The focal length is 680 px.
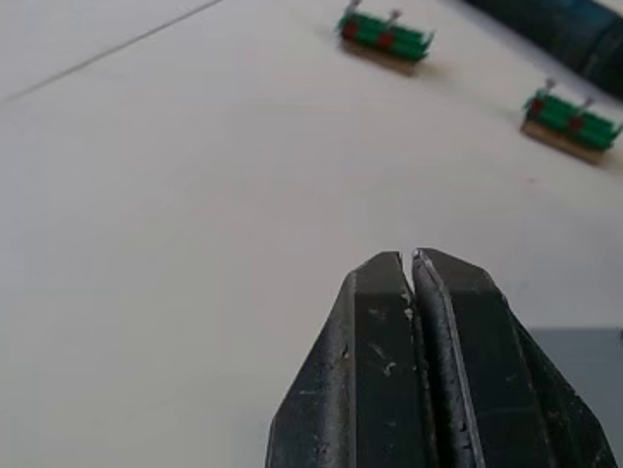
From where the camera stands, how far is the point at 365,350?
7.0 centimetres

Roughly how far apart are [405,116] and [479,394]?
271 millimetres

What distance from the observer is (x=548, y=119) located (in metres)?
0.331

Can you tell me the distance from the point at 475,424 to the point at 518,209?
0.250 metres

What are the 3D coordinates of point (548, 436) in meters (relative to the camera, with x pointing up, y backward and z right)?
(-0.019, -0.061, 0.022)

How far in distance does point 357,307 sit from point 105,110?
9.09 inches

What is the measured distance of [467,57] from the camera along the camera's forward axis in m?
0.367

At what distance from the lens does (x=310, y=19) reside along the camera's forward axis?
353mm

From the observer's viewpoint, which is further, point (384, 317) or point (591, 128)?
point (591, 128)

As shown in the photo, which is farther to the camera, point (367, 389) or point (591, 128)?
point (591, 128)

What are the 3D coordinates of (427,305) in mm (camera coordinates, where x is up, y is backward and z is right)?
(-8, -77, 13)

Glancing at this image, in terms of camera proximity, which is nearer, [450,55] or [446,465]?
[446,465]

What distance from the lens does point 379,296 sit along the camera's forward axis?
7.7cm

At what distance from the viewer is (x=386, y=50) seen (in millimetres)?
348

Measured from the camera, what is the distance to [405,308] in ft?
0.245

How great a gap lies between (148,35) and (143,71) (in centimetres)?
2.7

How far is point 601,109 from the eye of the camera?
0.360 m

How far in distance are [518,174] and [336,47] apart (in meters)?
0.112

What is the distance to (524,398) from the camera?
63 mm

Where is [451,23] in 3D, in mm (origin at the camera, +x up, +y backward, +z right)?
(122, -387, 82)
